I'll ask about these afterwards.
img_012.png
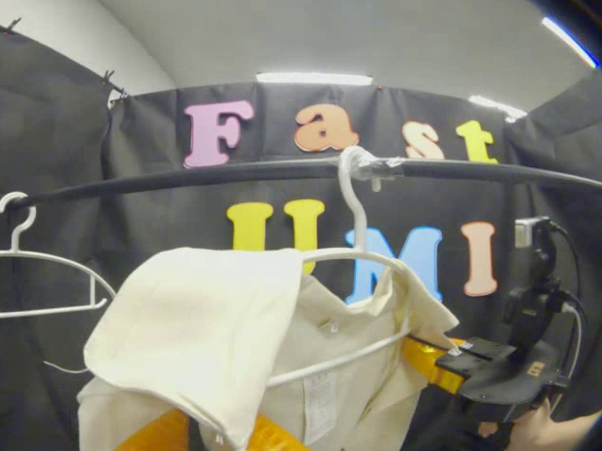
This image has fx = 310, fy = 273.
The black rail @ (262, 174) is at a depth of 0.271 metres.
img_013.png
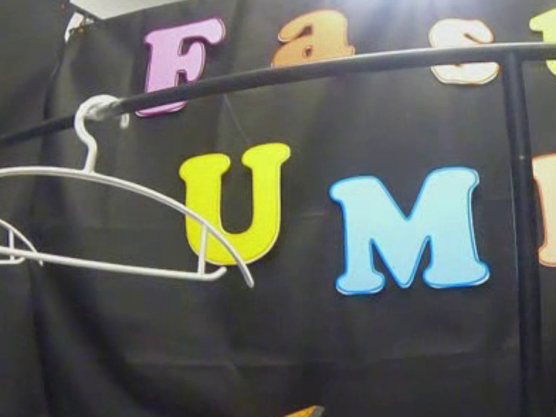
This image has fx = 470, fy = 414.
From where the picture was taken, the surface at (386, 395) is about 0.903 metres away.
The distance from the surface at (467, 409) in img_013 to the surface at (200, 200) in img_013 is 0.840 metres.
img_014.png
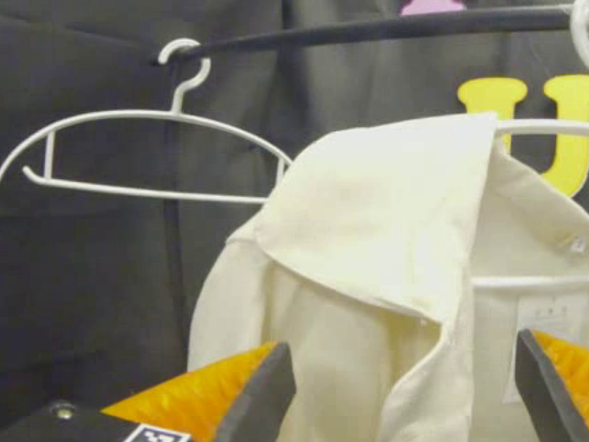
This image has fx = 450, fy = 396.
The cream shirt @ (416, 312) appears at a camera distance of 0.164 metres.
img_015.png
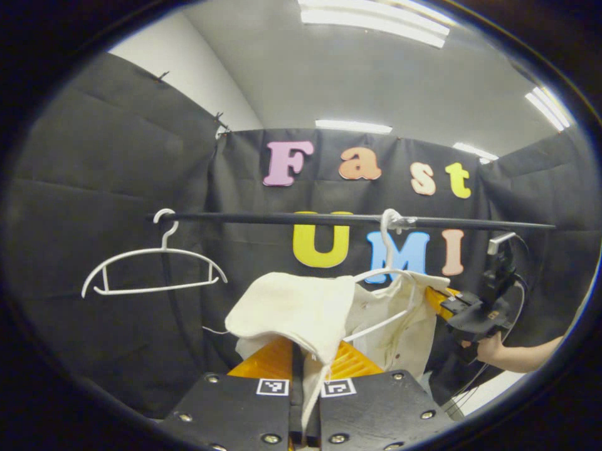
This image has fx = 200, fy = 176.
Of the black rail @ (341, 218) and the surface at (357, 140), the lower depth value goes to the black rail @ (341, 218).
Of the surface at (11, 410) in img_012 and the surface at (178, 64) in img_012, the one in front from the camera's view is the surface at (11, 410) in img_012.
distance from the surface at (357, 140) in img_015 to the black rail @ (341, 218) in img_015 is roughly 1.001 metres
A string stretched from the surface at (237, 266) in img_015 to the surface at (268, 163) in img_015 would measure 0.677 metres.
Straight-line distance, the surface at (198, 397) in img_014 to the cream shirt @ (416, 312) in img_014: 0.089 metres.
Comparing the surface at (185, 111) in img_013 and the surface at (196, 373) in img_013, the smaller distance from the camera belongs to the surface at (196, 373) in img_013.
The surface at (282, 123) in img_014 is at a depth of 1.145 metres.
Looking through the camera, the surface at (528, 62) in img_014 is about 0.811 metres away.
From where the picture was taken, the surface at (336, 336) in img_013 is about 0.958 metres away.
